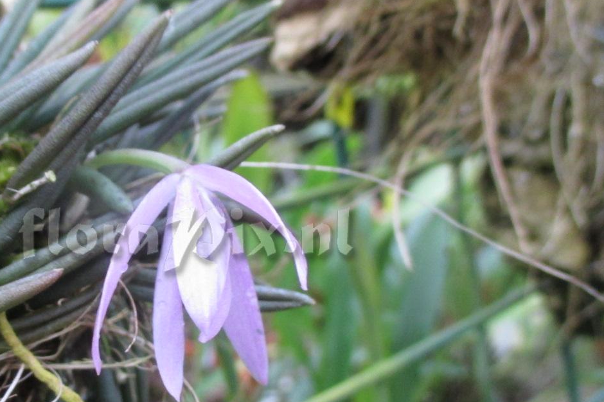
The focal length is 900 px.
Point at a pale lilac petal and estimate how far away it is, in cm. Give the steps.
Pixel: (130, 248)
Opposite edges: (92, 361), (168, 174)
Size in pixels = √((168 − 92)² + (361 − 174)²) = 202 px
True size ≈ 2.1 cm
Depth = focal length × true size / size in pixels = 900 × 2.1 / 202 = 9.4 cm
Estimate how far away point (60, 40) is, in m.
0.127
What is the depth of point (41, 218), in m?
0.109
